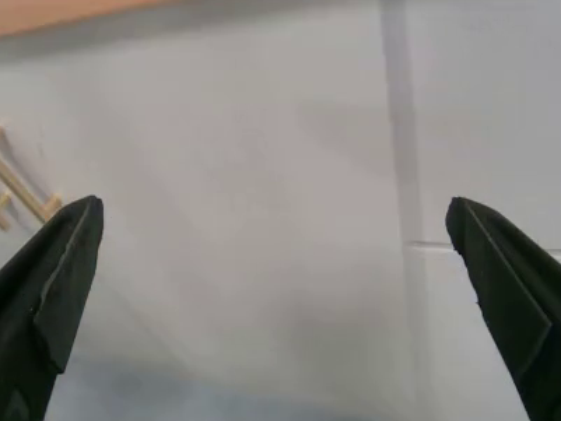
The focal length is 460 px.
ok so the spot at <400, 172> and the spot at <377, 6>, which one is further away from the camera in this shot The spot at <400, 172>
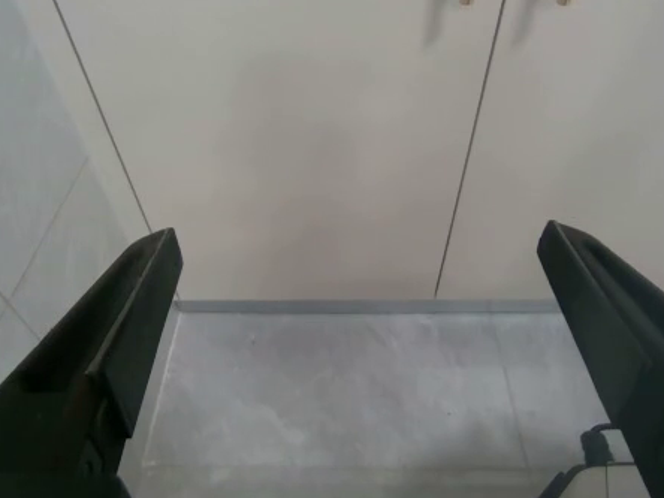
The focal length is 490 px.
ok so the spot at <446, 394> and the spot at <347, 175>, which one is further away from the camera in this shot The spot at <446, 394>
